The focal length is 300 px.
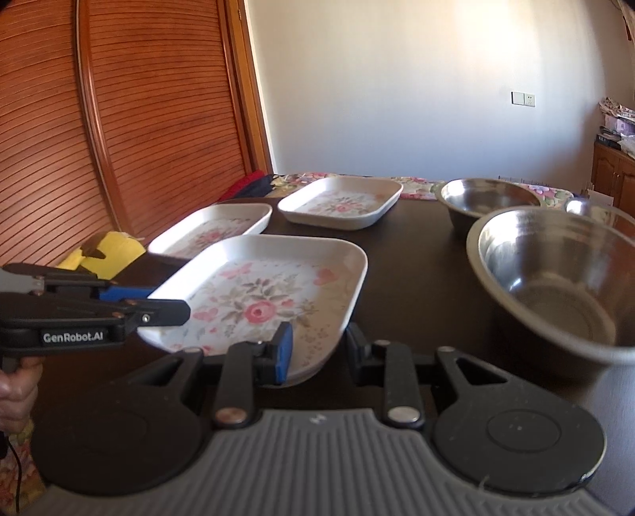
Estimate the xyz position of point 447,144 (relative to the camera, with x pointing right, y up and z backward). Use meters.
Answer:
(0.842, 0.803, -1.711)

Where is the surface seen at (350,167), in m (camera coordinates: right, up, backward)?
(0.210, 0.707, -2.054)

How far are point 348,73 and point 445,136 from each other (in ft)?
2.579

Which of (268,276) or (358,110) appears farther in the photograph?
(358,110)

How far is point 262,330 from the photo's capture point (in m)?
0.155

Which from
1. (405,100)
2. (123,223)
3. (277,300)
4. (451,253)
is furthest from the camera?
(405,100)

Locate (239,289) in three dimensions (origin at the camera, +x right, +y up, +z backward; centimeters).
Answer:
(-5.4, -1.7, -18.8)

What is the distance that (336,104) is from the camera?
72.26 inches

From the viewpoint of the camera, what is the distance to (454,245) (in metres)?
0.263

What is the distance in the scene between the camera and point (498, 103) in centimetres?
142.1

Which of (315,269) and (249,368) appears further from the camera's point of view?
(315,269)

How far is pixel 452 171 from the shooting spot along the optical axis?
179.4 centimetres

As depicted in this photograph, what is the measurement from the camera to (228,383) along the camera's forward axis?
0.069 m

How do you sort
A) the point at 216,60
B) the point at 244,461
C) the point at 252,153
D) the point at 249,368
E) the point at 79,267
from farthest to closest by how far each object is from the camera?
1. the point at 252,153
2. the point at 216,60
3. the point at 79,267
4. the point at 249,368
5. the point at 244,461

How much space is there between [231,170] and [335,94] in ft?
3.616

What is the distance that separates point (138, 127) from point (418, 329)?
0.968m

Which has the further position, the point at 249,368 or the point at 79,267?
the point at 79,267

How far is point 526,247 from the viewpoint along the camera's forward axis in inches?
8.04

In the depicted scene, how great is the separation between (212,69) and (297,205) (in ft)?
3.308

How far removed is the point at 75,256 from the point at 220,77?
0.916 m

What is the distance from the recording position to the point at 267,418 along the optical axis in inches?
2.23

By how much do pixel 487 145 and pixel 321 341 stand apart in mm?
2008

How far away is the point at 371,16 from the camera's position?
139.7 cm
